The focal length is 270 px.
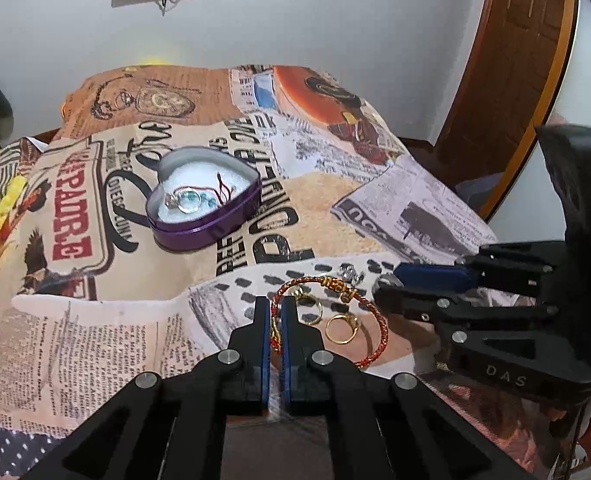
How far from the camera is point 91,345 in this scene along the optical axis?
0.407 ft

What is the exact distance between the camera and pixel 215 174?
23.0 cm

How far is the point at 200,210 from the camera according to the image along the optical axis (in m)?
0.204

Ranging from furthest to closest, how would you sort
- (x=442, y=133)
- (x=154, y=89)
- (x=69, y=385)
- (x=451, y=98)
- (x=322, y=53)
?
(x=442, y=133) > (x=451, y=98) > (x=322, y=53) > (x=154, y=89) > (x=69, y=385)

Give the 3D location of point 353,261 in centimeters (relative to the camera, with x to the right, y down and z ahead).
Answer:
(4.3, 1.5, 19.4)

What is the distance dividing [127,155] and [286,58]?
1299 mm

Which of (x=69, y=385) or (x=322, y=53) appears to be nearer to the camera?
(x=69, y=385)

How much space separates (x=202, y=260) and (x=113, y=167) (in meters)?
0.163

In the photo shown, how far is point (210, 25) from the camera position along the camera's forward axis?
3.060ft

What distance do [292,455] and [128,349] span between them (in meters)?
0.117

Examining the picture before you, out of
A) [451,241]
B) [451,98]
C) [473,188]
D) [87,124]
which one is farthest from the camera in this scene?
[451,98]

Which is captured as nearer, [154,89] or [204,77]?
[154,89]

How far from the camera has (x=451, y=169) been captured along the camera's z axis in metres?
1.854

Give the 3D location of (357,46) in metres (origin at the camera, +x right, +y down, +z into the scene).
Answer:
(0.389, -1.140, 1.252)

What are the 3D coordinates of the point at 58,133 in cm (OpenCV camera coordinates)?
(-41.9, -19.1, 30.4)

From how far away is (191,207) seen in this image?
0.206 metres

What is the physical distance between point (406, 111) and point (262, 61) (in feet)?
3.822

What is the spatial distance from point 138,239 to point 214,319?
0.387 ft

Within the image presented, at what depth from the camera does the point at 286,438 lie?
0.309 ft

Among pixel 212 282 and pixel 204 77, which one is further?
pixel 204 77

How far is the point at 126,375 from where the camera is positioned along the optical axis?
4.77 inches

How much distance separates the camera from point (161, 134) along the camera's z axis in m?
0.330

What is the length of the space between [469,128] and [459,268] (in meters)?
2.077
